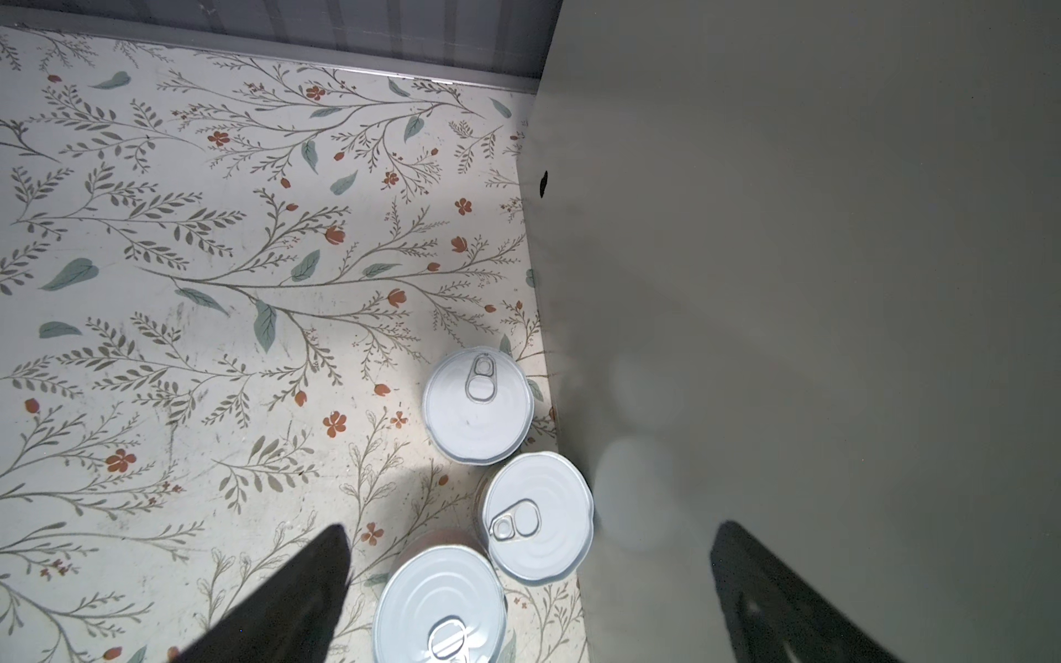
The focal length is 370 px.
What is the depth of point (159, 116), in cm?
31.5
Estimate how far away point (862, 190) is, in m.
0.090
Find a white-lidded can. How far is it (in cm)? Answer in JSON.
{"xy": [477, 392], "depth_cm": 25.4}
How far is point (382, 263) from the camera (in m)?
0.326
